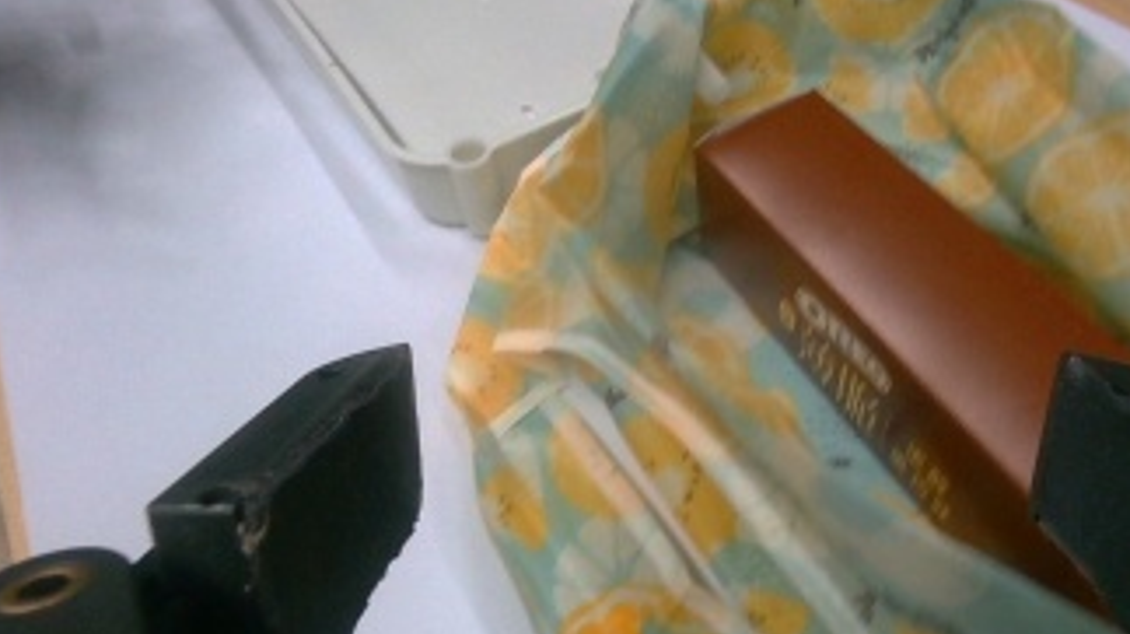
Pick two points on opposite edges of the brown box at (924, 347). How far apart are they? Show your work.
True size ≈ 6.6 cm
Edge pixels: (855, 425), (1009, 252)
Apparent size = sqrt((1009 - 855)^2 + (425 - 252)^2) = 232 px
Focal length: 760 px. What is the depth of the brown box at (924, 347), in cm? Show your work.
Depth = focal length * true size / apparent size = 760 * 6.6 / 232 = 21.6 cm
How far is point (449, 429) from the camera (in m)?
0.249
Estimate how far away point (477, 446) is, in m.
0.237
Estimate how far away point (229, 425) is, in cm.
25.1
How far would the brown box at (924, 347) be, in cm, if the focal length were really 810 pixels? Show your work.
Depth = focal length * true size / apparent size = 810 * 6.6 / 232 = 23.0 cm
